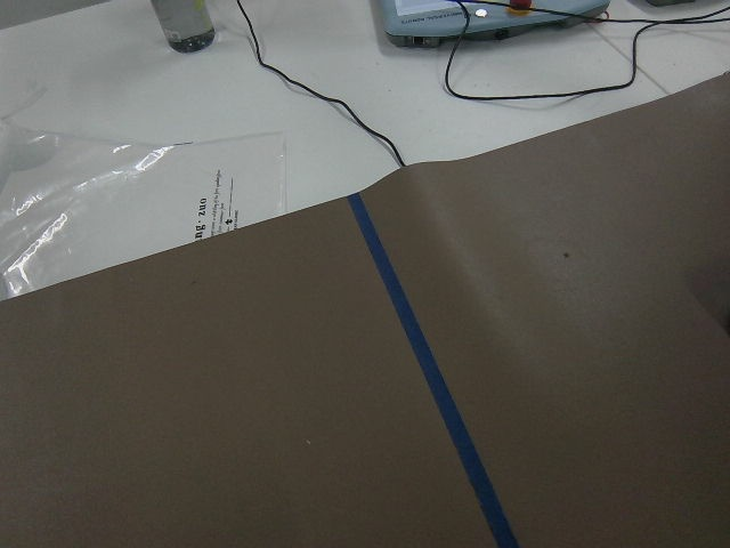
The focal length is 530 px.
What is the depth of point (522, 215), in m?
0.391
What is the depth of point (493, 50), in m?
0.691
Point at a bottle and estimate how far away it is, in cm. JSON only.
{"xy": [186, 23], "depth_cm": 72.5}
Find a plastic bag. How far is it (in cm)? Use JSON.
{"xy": [87, 206], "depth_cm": 56.7}
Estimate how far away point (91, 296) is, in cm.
38.8
